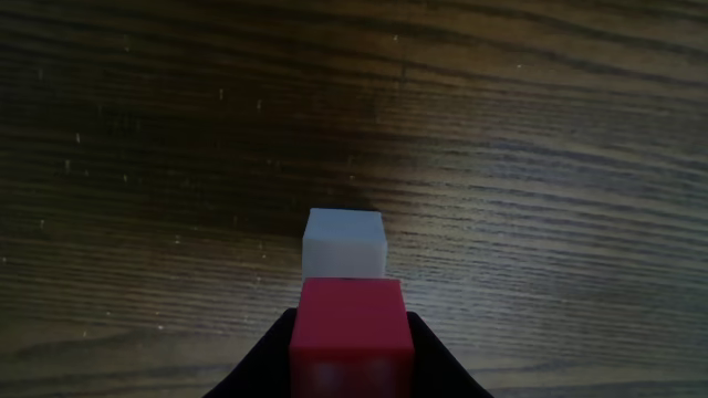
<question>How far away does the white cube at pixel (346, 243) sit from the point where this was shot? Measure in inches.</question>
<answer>4.4</answer>
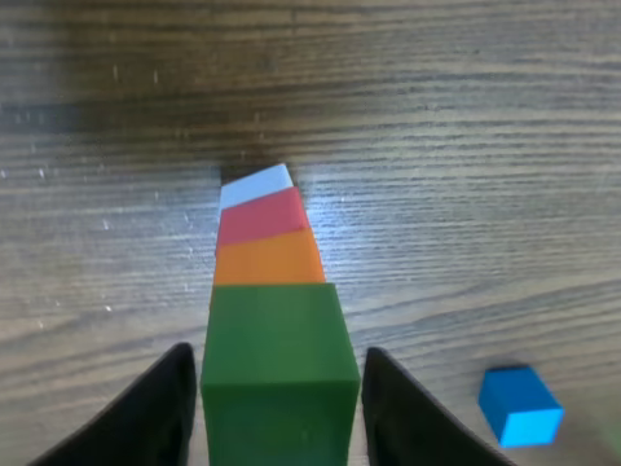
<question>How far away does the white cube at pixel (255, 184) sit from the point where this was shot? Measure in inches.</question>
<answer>5.8</answer>
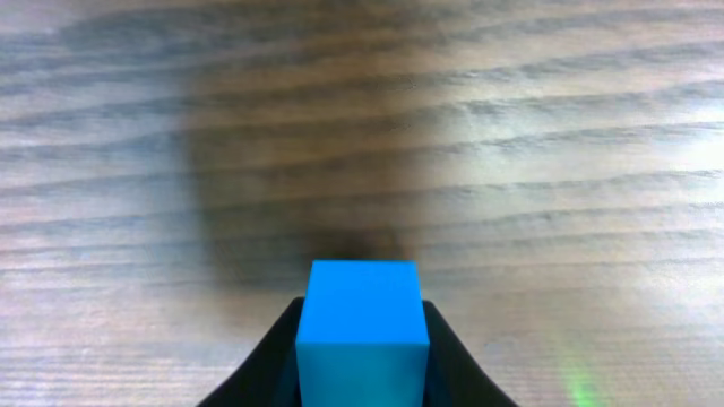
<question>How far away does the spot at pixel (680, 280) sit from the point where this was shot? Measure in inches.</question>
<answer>4.2</answer>
